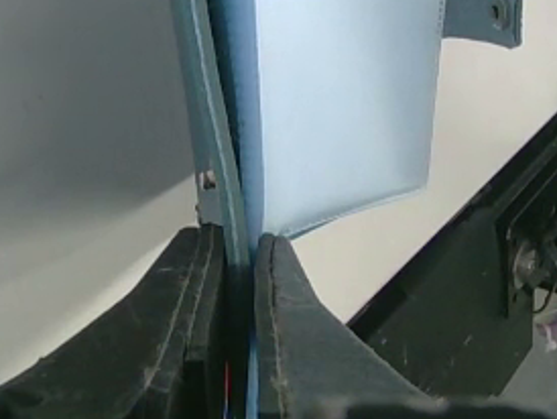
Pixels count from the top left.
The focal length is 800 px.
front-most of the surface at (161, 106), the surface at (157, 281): The surface at (157, 281)
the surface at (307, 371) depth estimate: 82 mm
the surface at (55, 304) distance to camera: 216 mm
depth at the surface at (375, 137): 163 mm
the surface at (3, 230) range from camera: 197 mm
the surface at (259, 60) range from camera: 134 mm
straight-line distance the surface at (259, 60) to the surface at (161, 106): 101 mm
